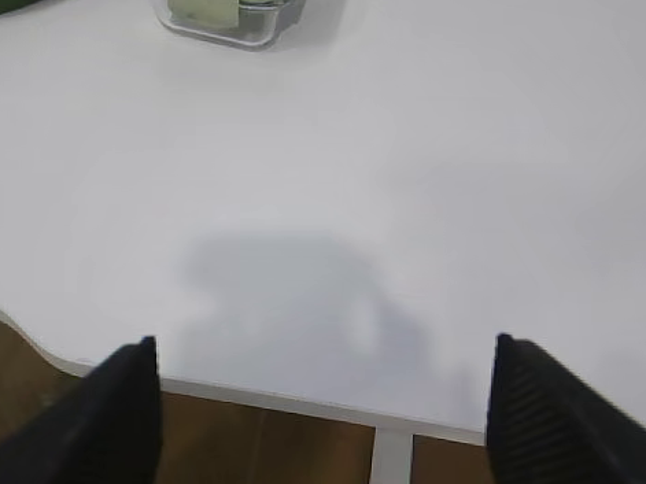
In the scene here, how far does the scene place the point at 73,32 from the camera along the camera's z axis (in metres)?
0.455

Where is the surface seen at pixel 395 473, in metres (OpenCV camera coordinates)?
(0.130, 0.415, 1.205)

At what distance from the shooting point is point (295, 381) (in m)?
0.332

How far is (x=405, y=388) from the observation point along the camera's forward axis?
336 mm

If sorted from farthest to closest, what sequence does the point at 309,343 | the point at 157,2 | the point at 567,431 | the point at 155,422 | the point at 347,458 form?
the point at 347,458 > the point at 157,2 > the point at 309,343 > the point at 155,422 > the point at 567,431

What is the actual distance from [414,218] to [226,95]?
14.8cm

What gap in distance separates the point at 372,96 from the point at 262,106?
7.5 centimetres

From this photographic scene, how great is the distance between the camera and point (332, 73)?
0.462 meters

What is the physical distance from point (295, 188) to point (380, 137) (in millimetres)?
71

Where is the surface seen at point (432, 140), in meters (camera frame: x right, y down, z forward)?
(0.071, -0.066, 0.436)

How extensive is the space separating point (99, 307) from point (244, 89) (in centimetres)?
17.8

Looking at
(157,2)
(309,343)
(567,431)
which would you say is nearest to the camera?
(567,431)

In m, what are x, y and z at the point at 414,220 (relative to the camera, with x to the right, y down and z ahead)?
(0.054, -0.013, 0.398)

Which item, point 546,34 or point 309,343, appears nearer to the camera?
point 309,343

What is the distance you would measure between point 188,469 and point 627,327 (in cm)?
97.5

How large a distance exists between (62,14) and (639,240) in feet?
1.321

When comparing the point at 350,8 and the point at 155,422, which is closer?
the point at 155,422

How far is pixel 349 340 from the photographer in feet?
1.142

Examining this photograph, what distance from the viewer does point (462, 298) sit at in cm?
37.0

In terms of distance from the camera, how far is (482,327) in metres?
0.361

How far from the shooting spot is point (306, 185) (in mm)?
404

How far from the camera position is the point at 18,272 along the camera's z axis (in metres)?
0.350
